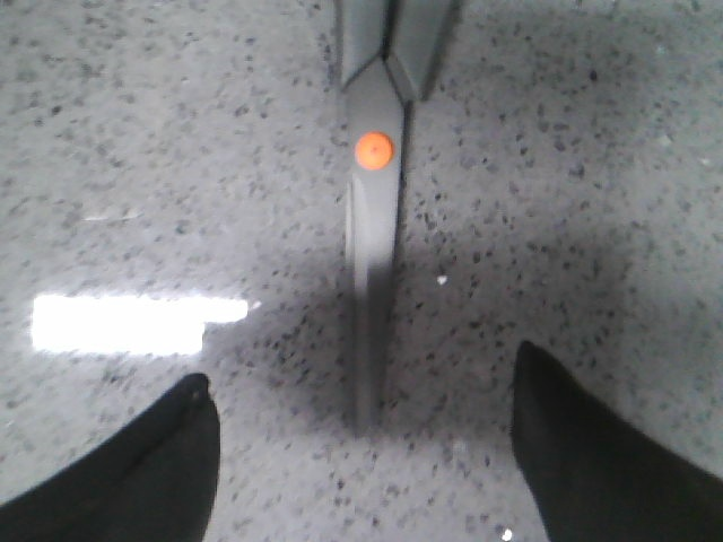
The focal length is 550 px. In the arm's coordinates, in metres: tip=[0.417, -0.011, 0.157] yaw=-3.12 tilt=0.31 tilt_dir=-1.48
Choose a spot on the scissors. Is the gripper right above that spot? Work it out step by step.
Scissors: pixel (390, 38)
Spot straight below the gripper: (374, 365)
Error right in the picture: about 0.006 m
Error up in the picture: about 0.088 m
Picture right, in the arm's axes = (cos(yaw), sin(yaw)) = (cos(-3.12), sin(-3.12)) = (-1.000, -0.022)
Picture up, in the arm's axes = (-sin(yaw), cos(yaw)) = (0.022, -1.000)
Move = error right * picture right + error up * picture up = 0.006 * (-1.000, -0.022) + 0.088 * (0.022, -1.000) = (-0.004, -0.088) m
New position = tip + move = (0.417, -0.011) + (-0.004, -0.088) = (0.413, -0.099) m
Length of the move = sqrt((-0.004)^2 + (-0.088)^2) = 0.088 m
Lined up (within 0.02 m)? 0.088 >= 0.02, so no
